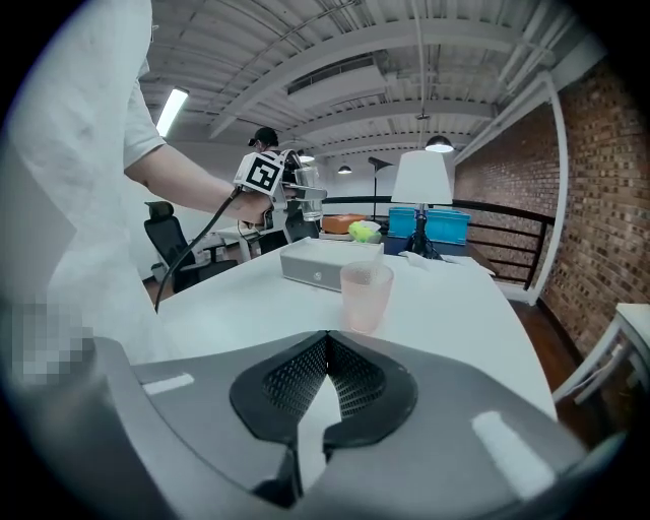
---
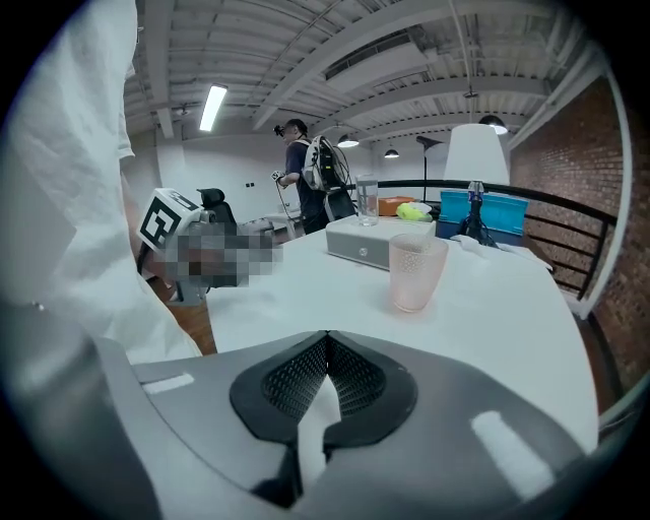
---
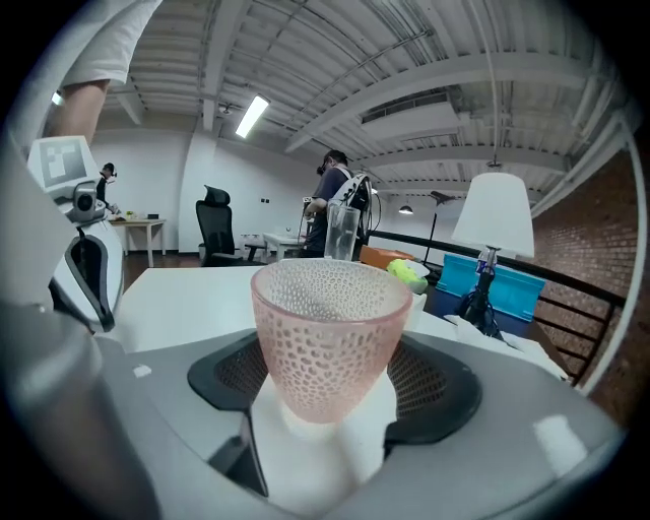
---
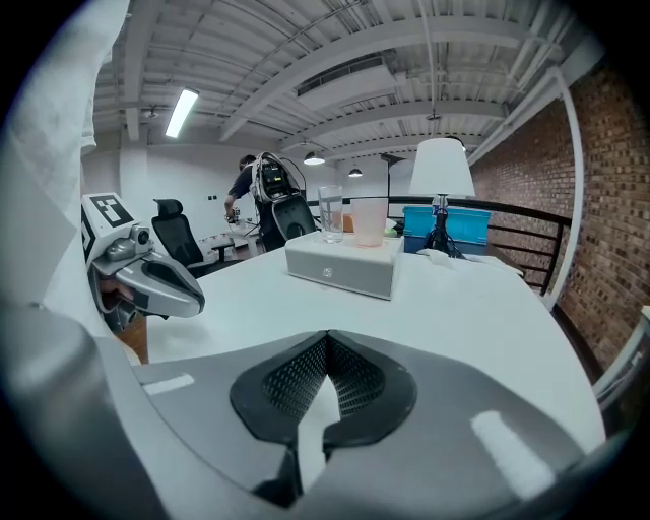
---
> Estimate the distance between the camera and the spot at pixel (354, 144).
about 4.41 m
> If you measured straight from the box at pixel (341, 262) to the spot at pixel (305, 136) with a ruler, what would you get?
about 4.58 m
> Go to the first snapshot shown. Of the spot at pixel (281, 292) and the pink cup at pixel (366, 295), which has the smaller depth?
the pink cup at pixel (366, 295)
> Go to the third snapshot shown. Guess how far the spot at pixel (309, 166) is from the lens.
about 3.90 m
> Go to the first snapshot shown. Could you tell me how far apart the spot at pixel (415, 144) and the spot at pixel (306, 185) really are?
about 5.54 m
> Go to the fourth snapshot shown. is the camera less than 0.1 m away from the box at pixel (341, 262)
no
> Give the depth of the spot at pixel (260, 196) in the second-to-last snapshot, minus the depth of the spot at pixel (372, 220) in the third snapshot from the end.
3.02 m
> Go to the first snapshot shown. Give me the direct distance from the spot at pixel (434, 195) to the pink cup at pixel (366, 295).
about 0.42 m
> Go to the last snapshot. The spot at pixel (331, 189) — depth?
about 0.32 m
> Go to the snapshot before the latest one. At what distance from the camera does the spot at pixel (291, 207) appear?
about 3.91 m
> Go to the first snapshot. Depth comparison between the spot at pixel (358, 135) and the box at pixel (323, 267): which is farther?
the spot at pixel (358, 135)
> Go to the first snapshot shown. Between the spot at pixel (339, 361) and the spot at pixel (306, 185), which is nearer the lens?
the spot at pixel (339, 361)
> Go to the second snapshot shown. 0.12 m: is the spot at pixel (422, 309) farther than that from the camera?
yes
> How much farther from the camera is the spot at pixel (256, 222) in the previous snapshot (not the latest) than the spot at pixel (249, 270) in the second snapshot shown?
3.31 m
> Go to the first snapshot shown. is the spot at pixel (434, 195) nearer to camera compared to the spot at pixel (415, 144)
yes
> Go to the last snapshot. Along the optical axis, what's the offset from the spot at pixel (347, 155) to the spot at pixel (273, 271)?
about -4.32 m
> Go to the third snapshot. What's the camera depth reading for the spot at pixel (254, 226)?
about 3.48 m
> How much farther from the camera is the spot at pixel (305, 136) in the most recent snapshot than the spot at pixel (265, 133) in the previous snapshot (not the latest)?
0.49 m
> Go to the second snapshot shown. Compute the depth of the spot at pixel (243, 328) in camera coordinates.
about 0.21 m
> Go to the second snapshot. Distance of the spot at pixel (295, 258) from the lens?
about 0.44 m
